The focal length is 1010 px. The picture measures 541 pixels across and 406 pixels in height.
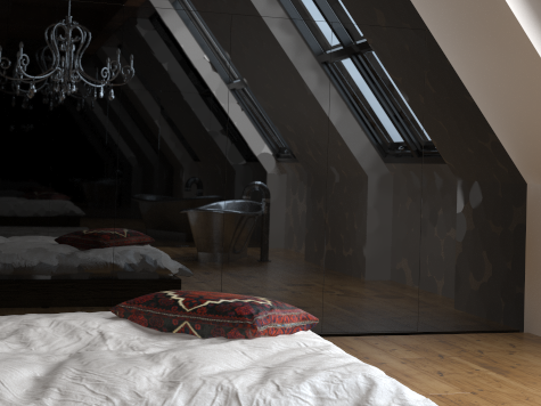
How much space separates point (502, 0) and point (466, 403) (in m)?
2.27

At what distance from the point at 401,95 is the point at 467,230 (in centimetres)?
102

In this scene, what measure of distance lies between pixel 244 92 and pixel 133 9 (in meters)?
0.84

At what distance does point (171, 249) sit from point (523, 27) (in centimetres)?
247

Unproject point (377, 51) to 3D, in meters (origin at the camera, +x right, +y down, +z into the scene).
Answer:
(0.70, -0.98, 6.51)

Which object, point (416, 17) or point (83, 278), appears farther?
point (416, 17)

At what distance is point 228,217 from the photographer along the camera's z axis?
20.7 feet

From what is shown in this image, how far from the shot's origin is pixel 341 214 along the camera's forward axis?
6.49 meters

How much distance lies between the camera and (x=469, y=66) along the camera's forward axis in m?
6.44

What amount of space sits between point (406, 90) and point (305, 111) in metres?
0.71

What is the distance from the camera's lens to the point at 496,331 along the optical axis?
6.81 m

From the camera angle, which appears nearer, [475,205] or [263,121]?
[263,121]

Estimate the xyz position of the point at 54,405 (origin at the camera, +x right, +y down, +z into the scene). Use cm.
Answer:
(-61, 57, 297)

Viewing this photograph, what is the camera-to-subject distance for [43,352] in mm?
3704

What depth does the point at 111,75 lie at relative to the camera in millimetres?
6074

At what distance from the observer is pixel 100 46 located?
6.05 m

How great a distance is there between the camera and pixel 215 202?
6.27 meters

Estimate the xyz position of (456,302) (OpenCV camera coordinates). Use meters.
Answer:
(1.24, 0.66, 6.73)

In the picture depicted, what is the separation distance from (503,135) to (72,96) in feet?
9.21

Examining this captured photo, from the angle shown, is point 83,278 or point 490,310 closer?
point 83,278

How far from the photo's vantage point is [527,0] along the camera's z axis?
5576mm
